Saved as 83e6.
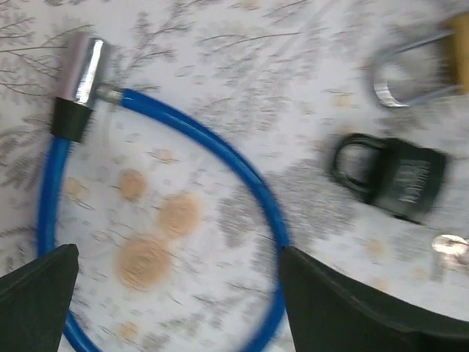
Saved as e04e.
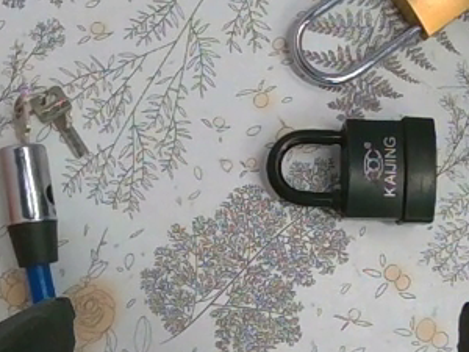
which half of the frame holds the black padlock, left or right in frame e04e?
Right

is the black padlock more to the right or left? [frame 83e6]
Right

